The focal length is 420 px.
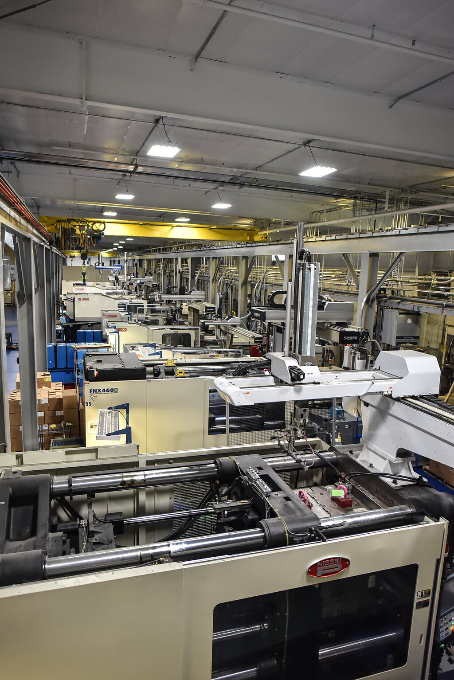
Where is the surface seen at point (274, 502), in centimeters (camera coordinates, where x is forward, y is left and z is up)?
(185, -21, -72)

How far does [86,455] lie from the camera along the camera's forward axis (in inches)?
104

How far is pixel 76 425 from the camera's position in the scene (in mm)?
5043

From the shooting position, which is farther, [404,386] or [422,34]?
[422,34]

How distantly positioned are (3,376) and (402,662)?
9.73 ft

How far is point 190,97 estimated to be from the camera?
366 centimetres

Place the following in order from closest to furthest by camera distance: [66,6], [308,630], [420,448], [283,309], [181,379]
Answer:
1. [308,630]
2. [420,448]
3. [66,6]
4. [181,379]
5. [283,309]

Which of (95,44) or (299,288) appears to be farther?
(95,44)

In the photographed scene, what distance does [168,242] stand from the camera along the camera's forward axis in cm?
1920

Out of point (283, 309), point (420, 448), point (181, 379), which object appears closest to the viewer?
point (420, 448)

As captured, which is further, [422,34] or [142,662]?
[422,34]

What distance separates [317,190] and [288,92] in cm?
395

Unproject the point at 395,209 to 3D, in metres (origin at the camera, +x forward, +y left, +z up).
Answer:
(7.58, -3.07, 2.39)

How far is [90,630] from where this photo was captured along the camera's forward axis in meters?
1.39

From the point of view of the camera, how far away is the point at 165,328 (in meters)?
7.15

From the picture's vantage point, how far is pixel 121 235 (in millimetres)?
11961

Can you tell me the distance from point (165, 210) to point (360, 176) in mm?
4621

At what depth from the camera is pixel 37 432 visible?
5406 millimetres

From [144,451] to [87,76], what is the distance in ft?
11.1

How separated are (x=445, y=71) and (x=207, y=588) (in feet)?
14.3

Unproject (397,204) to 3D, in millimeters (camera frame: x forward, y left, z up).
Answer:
(7617, -3136, 2494)

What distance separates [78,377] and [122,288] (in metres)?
9.13

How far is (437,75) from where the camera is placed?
3705mm
